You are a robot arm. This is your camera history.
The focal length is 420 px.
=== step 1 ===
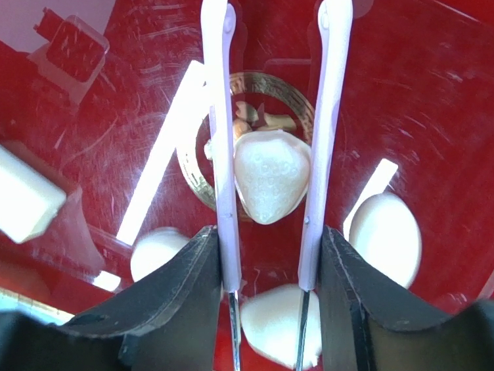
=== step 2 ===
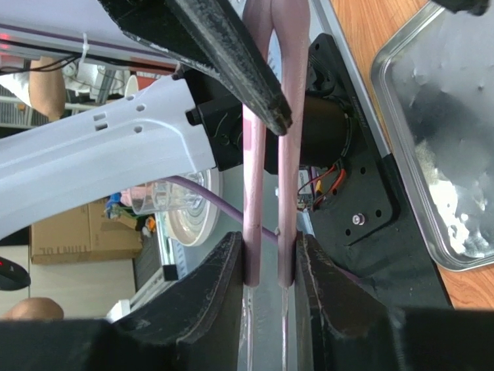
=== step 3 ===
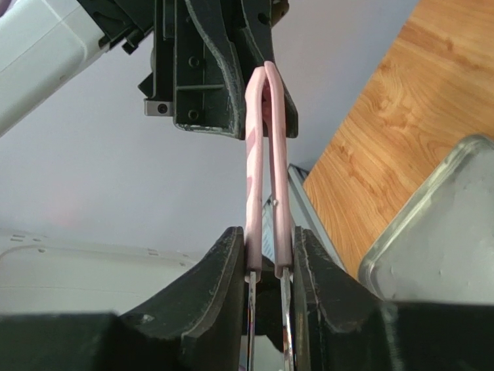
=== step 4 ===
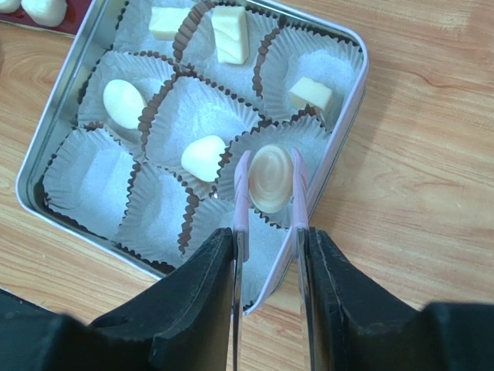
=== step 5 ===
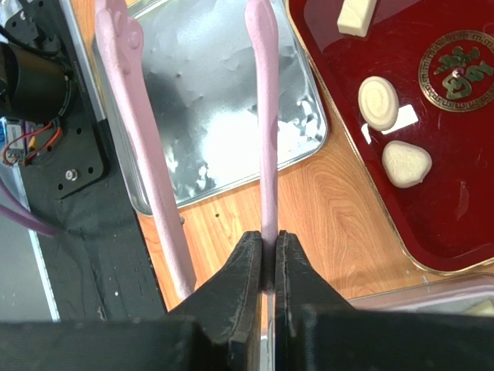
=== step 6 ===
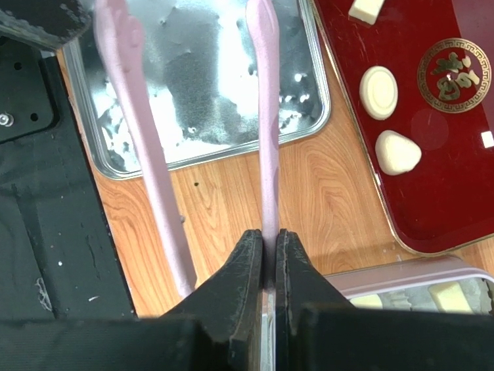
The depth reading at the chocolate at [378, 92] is 30.0 centimeters.
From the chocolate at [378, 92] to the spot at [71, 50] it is 23.4 centimeters.
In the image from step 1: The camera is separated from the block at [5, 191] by 15.7 centimeters.
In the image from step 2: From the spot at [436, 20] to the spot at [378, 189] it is 13.5 centimeters.
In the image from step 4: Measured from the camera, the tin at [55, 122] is 29.5 centimeters away.
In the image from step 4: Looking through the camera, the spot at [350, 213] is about 28.7 centimeters away.
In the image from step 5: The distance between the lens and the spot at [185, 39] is 36.8 centimeters.
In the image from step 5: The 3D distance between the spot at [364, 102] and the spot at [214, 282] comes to 22.9 centimeters.
